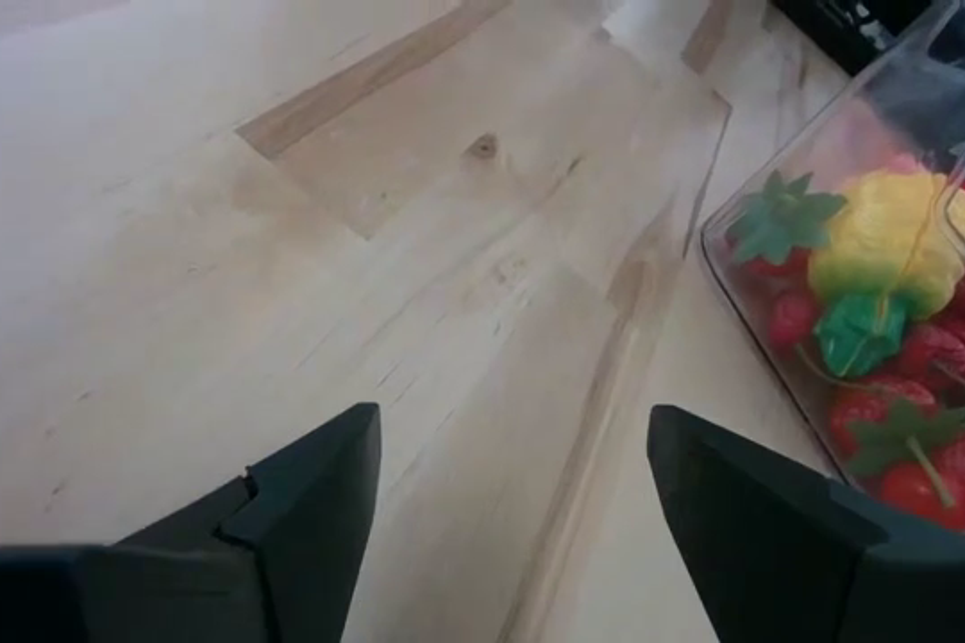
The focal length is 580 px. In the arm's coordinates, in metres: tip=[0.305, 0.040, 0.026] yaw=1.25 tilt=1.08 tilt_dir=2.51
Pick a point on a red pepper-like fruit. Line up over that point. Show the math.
Red pepper-like fruit: at (862, 402)
Spot straight below the gripper: (447, 478)
Gap right in the image ≈ 0.146 m
Gap up in the image ≈ 0.048 m
Image right, in the arm's axes = (cos(yaw), sin(yaw)) = (cos(1.25), sin(1.25)) = (0.315, 0.949)
Image up, in the arm's axes = (-sin(yaw), cos(yaw)) = (-0.949, 0.315)
Move = gap right · image right + gap up · image up = 0.146 · (0.315, 0.949) + 0.048 · (-0.949, 0.315) = (0.000, 0.154) m
Target = tip + move = (0.305, 0.040) + (0.000, 0.154) = (0.305, 0.194) m
Length of the move = √(0.000² + 0.154²) = 0.154 m
Lined up before moving (within 0.02 m)? 0.154 ≥ 0.02, so no
